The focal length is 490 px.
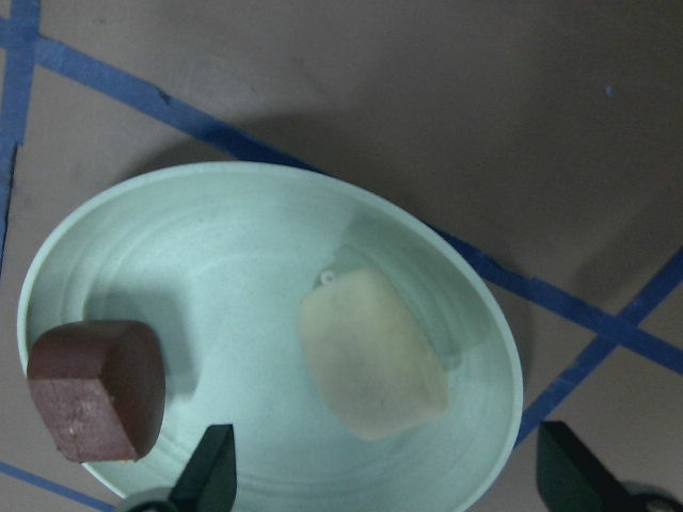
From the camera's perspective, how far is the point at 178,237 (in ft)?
0.625

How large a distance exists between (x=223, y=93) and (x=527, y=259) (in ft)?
0.406

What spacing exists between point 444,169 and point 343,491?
16.8 centimetres

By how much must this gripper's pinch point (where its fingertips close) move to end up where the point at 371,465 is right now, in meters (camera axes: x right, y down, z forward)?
(0.001, 0.043, 0.078)

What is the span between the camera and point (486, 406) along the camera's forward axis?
0.198m

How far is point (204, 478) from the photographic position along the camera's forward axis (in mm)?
115

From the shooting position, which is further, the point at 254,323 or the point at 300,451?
the point at 300,451

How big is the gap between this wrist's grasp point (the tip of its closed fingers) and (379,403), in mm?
17

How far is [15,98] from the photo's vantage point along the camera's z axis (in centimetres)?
17.6

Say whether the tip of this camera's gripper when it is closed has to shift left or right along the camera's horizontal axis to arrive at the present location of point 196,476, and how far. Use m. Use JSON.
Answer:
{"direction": "left", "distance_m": 0.047}

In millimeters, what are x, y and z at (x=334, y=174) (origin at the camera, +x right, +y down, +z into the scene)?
(-4, -30, 177)

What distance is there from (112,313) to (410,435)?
0.142 metres

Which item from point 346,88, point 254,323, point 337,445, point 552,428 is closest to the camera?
point 552,428

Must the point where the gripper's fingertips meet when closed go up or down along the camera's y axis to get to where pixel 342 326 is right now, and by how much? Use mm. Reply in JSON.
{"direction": "up", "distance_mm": 32}

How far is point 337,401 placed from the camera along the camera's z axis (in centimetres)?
18.0

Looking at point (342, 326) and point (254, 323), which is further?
point (254, 323)

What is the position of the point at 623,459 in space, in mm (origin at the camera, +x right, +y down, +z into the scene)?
(128, 93, 227)

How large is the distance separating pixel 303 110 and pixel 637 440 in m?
0.203

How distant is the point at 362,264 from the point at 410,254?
21mm

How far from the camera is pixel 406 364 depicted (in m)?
0.179

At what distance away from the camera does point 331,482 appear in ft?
0.807

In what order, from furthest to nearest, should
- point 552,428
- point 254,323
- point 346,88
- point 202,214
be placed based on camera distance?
point 254,323 → point 202,214 → point 346,88 → point 552,428

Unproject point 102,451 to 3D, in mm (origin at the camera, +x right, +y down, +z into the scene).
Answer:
(-95, 77, 195)

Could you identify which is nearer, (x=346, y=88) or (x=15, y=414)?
(x=346, y=88)

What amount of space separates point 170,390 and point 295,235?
105 millimetres

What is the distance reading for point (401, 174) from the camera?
0.570 ft

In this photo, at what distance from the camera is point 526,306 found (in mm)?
194
